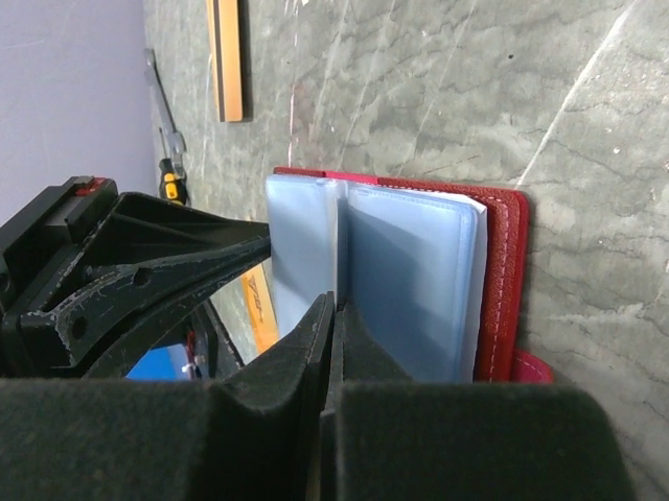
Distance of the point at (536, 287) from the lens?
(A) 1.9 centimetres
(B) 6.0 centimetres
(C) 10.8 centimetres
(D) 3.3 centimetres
(C) 10.8 centimetres
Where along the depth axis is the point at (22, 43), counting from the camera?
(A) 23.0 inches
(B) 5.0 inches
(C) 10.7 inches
(A) 23.0 inches
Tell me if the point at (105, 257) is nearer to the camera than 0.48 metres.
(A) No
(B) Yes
(B) Yes
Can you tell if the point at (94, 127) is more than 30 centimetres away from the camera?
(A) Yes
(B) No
(A) Yes
